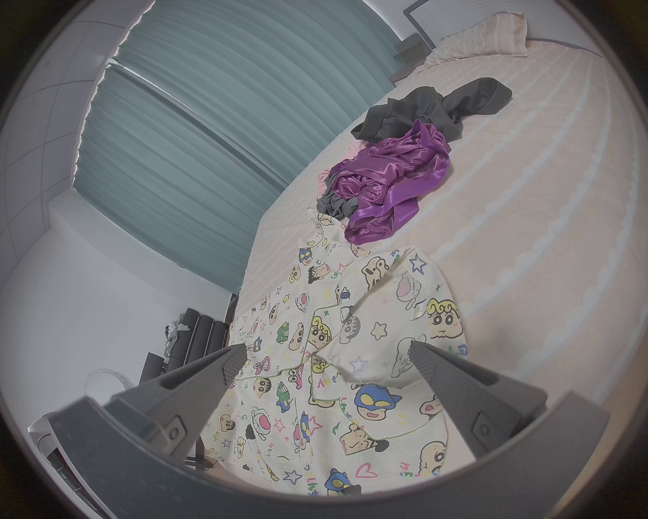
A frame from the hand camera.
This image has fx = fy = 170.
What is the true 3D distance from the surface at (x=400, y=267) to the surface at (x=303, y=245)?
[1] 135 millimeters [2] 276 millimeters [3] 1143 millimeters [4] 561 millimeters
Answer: [2] 276 millimeters
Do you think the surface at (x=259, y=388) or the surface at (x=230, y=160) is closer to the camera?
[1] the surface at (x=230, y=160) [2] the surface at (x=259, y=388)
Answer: [2] the surface at (x=259, y=388)
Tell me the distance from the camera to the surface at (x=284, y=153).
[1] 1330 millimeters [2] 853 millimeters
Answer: [1] 1330 millimeters
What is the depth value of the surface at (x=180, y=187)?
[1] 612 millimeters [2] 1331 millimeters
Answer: [2] 1331 millimeters
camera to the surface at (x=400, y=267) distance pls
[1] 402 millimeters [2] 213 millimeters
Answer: [2] 213 millimeters
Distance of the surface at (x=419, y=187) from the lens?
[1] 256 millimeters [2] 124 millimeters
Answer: [1] 256 millimeters
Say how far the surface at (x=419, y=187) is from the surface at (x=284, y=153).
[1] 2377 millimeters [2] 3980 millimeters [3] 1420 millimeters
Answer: [3] 1420 millimeters
